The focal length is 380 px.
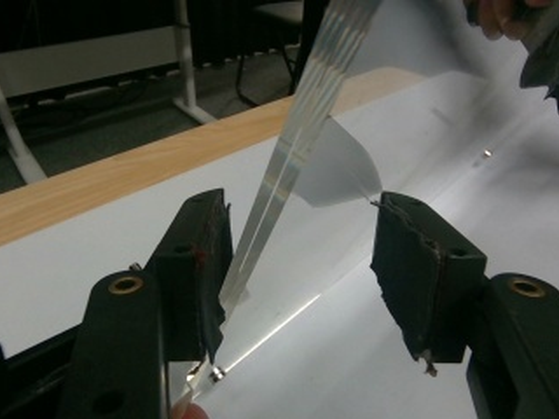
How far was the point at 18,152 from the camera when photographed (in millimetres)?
1448

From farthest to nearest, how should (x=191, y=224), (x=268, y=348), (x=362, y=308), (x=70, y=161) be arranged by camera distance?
(x=70, y=161)
(x=362, y=308)
(x=268, y=348)
(x=191, y=224)

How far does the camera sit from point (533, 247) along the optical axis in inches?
10.70

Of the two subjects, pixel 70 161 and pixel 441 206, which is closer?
pixel 441 206

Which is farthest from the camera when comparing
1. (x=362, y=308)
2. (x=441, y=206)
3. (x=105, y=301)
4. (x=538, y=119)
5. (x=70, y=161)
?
(x=70, y=161)

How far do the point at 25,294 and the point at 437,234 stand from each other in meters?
0.23

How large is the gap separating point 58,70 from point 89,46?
157mm

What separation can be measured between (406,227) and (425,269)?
1.2cm

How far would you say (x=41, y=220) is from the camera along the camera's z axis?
0.970 ft

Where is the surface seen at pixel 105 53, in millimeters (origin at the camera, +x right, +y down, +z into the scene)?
(-718, -646, 1537)

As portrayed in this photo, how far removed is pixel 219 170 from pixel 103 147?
1473 mm

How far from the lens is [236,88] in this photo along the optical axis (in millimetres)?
2184

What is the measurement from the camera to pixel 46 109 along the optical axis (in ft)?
6.00

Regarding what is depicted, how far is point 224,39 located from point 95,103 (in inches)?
36.55

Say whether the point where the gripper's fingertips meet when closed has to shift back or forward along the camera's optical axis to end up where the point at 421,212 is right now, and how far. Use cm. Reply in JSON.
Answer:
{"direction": "back", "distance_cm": 1.9}

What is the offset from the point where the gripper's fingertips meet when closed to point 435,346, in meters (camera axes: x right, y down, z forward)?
(0.027, 0.027, -0.032)

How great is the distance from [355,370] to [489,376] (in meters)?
0.13

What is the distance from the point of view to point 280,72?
7.993ft

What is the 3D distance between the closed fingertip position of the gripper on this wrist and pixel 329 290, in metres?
0.13

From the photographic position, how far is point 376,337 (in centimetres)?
20.7

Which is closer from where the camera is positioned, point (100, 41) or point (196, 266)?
point (196, 266)

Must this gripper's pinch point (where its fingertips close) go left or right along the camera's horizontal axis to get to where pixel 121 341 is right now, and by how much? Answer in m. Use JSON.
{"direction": "left", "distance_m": 0.030}

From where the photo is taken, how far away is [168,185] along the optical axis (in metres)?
0.31

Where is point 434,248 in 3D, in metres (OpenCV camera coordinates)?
(0.031, 0.008, 0.077)

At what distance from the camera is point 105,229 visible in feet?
0.87

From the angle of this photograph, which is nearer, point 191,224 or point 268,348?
point 191,224

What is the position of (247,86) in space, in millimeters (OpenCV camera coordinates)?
(-191, -725, 2228)
